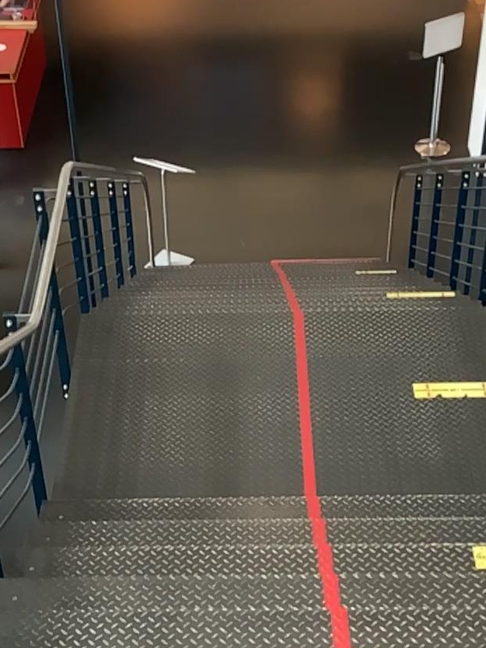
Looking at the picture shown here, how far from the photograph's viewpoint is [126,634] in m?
3.56

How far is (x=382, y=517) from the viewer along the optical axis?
4.61 m

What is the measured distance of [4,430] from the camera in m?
4.39

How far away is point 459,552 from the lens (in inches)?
168

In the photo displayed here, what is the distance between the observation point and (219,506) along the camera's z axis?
15.8ft
